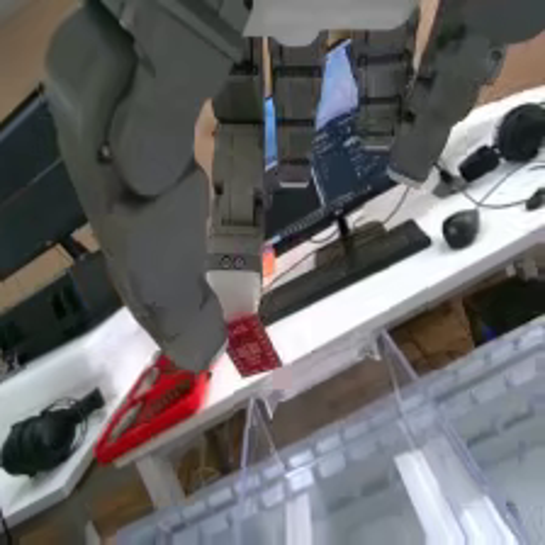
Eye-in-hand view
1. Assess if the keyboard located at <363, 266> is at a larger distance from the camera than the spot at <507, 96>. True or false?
false
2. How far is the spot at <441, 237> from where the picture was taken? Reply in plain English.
Roughly 70.0 cm.
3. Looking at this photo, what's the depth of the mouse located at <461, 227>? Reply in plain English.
Roughly 61.1 cm.
